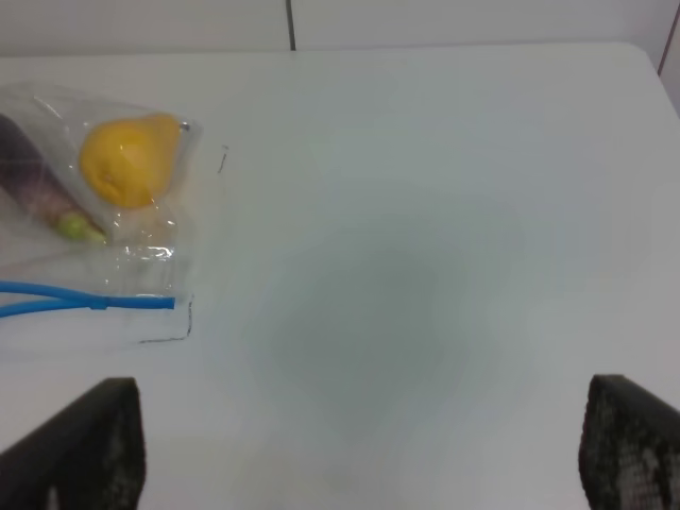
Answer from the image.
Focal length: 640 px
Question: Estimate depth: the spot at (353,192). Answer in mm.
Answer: 560 mm

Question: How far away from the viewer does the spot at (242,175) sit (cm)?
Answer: 58.7 cm

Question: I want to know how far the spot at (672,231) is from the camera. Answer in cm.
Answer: 50.4 cm

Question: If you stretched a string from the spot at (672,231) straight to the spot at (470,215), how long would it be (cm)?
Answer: 15.4 cm

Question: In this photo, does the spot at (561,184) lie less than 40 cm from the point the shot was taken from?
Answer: no

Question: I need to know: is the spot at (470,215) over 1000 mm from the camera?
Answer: no

